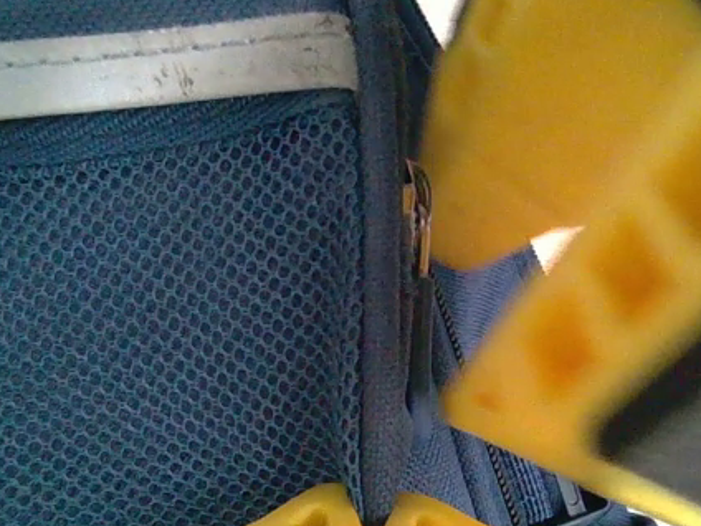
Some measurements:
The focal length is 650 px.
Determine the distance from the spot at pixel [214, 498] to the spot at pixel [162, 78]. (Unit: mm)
64
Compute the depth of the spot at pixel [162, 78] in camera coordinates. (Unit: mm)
99
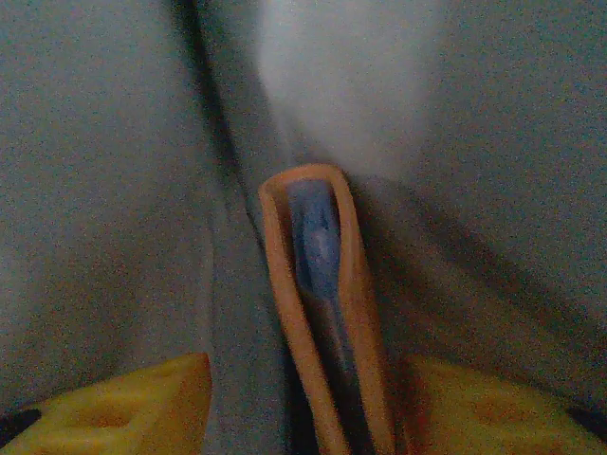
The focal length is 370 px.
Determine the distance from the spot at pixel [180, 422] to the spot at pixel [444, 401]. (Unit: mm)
50
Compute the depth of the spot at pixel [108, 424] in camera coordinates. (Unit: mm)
69
